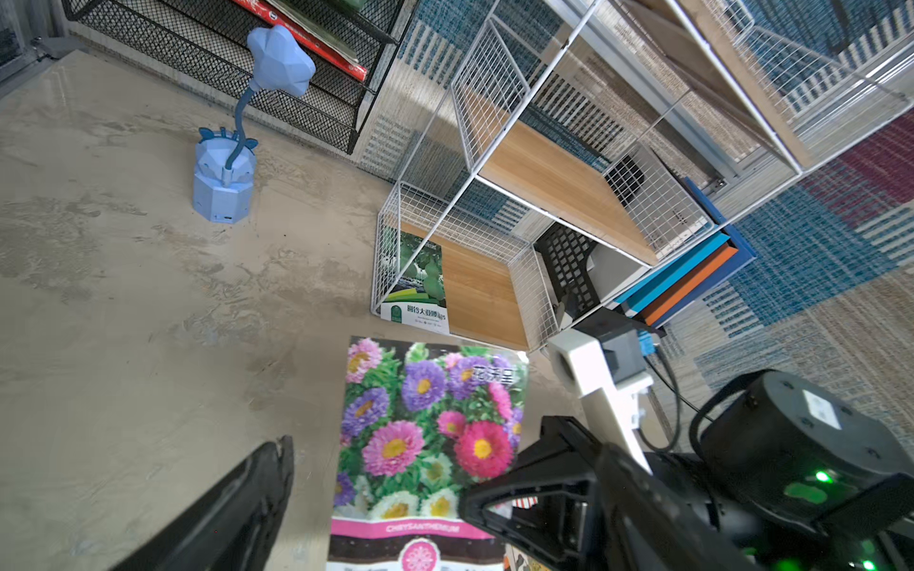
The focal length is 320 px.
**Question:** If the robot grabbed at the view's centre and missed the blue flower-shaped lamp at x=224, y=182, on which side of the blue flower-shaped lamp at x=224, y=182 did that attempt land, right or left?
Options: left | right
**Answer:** right

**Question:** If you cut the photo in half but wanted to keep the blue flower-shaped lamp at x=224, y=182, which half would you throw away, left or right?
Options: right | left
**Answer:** right

